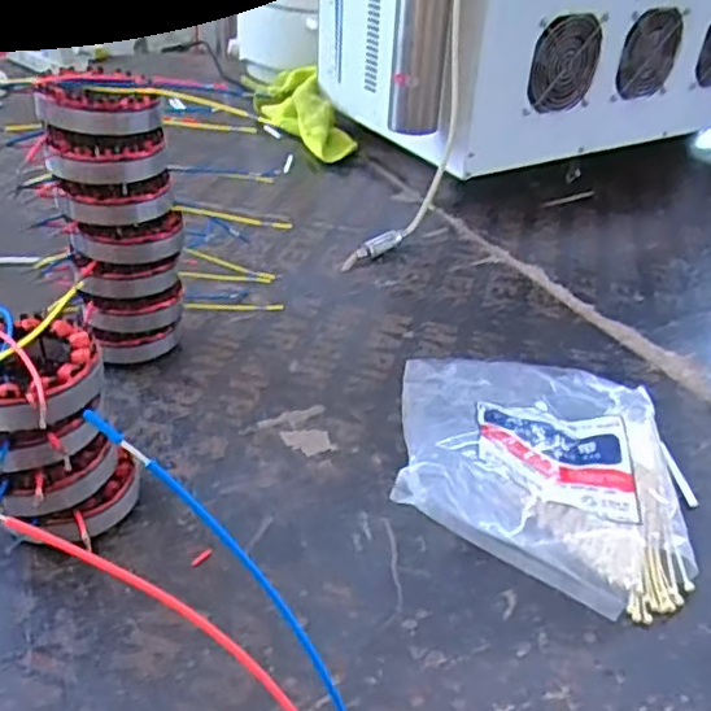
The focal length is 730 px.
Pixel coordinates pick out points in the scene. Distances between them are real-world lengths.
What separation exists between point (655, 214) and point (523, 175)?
186 millimetres

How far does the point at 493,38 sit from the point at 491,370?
0.419 metres

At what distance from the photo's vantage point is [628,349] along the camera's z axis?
69.2 cm

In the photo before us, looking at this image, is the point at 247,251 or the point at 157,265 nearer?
the point at 157,265

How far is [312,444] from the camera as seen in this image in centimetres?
55.8

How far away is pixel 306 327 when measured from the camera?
695mm

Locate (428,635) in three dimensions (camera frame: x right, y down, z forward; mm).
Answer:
(43, 163, 427)

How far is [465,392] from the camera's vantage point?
610 millimetres

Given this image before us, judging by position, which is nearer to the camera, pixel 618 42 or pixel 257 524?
pixel 257 524

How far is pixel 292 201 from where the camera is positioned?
0.927m

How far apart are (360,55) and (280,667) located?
2.787 feet

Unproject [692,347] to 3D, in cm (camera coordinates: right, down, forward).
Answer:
(32.2, -0.8, 70.2)

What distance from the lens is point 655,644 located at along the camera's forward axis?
1.418 feet

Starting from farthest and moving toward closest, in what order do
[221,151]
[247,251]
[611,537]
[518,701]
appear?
[221,151]
[247,251]
[611,537]
[518,701]

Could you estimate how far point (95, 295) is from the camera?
57.2 centimetres

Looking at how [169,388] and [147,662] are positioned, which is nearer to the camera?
[147,662]

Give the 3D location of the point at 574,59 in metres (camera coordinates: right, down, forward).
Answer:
(0.269, -0.365, 0.902)

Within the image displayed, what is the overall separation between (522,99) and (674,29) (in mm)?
257

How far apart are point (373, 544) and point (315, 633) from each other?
0.077 metres

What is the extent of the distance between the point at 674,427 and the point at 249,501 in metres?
0.344

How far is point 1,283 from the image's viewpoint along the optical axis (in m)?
0.716

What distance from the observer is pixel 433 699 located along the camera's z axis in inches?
15.54

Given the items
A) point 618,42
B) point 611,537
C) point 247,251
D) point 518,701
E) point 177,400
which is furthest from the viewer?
point 618,42
